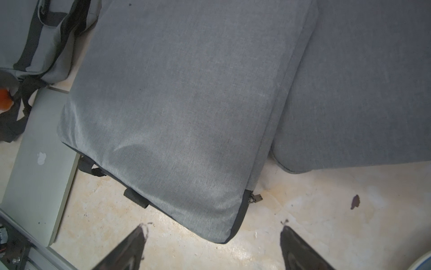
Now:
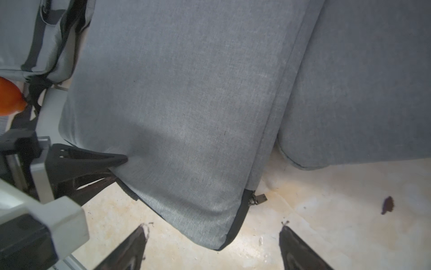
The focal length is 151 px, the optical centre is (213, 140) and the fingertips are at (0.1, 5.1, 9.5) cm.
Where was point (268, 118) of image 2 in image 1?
[265, 130]
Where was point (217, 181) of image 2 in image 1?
[220, 183]
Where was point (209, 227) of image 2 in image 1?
[216, 224]
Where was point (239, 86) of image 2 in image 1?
[241, 102]
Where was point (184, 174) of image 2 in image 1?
[189, 177]
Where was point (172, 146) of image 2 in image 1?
[177, 151]
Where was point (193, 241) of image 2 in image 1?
[202, 236]
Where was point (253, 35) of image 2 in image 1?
[253, 61]
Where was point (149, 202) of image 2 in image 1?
[160, 205]
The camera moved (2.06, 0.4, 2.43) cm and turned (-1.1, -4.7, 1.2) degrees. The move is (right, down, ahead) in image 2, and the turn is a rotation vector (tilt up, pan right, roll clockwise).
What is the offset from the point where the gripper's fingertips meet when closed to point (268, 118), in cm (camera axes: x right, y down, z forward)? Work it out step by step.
Same point in image 1: (265, 130)
Lens distortion: small
With the camera's turn undone = (265, 130) rotated by (1.1, 4.7, -1.2) degrees = (279, 125)
Parallax in x = 279 − 268 = 11 px
Pixels from centre = 279 − 213 = 66 px
Depth = (focal length × move right − pixels from centre × move ahead) / parallax = (151 × 2.06 − 66 × 2.43) / 11 = (311.06 − 160.38) / 11 = 150.68 / 11 = 13.7 cm
Right of the camera ≈ 5.0 cm
Down from the camera ≈ -1.8 cm
Offset = (right, down, depth) − fingertips = (5.0, -1.8, 13.7) − (0.1, 5.1, 9.5) = (4.9, -6.9, 4.2) cm
Is that point where the fingertips would close? no
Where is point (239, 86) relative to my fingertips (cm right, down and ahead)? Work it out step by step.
Same point in image 1: (241, 102)
Lens distortion: small, but non-square pixels can throw off triangulation
Estimated depth ≈ 14.0 cm
Right of the camera ≈ 2.4 cm
Down from the camera ≈ -4.7 cm
Offset = (right, down, depth) − fingertips = (2.4, -4.7, 14.0) − (0.1, 5.1, 9.5) = (2.3, -9.8, 4.5) cm
Is that point where the fingertips would close? no
